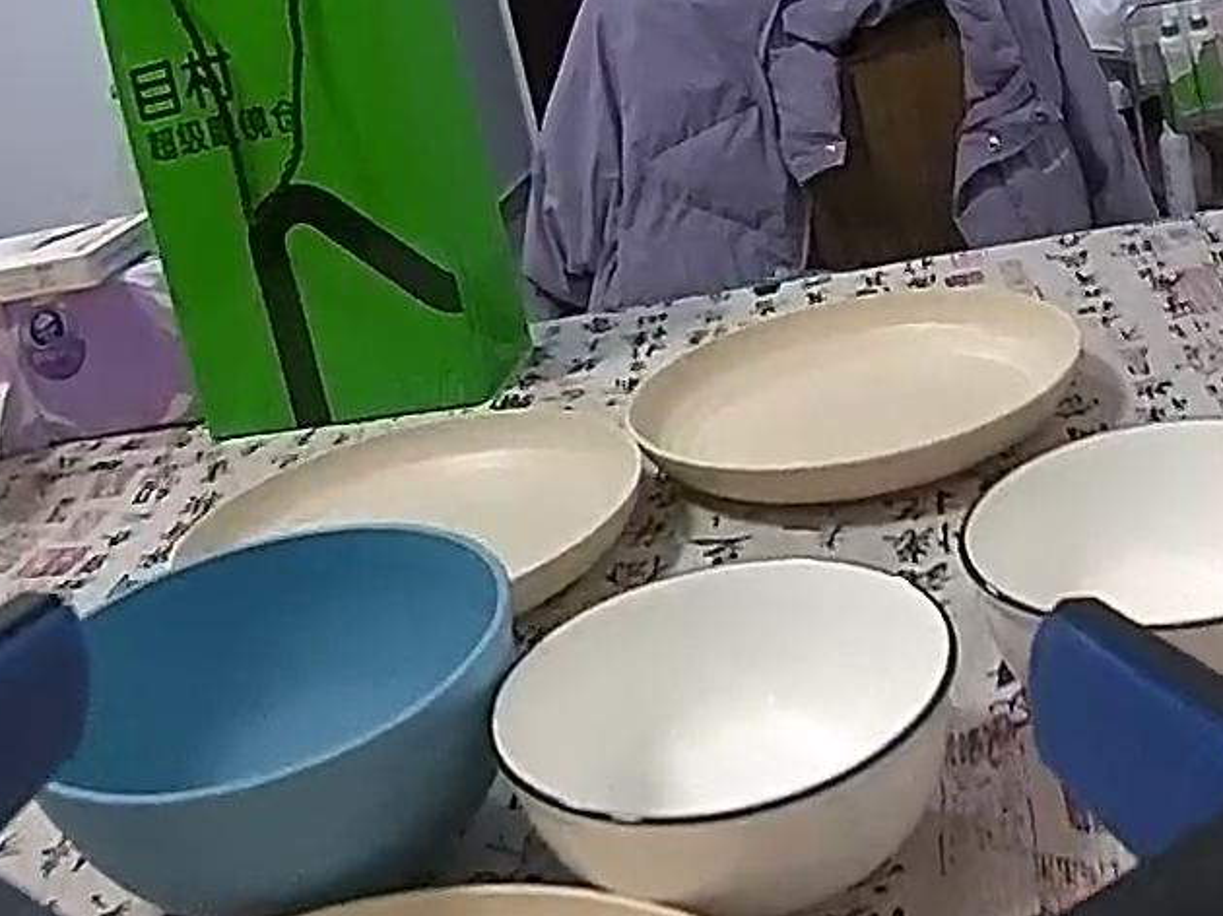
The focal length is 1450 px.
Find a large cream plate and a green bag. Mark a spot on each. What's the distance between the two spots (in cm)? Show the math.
Large cream plate: at (866, 394), depth ≈ 65.9 cm
Green bag: at (294, 98), depth ≈ 76.5 cm
Offset across the image ≈ 32.2 cm
Depth offset = 76.5 - 65.9 = 10.6 cm
Total distance = √(offset across the image² + depth offset²) = √(32.2² + 10.6²) = 33.9 cm
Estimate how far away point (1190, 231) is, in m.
0.78
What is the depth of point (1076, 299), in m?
0.72
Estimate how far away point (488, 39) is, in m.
5.09
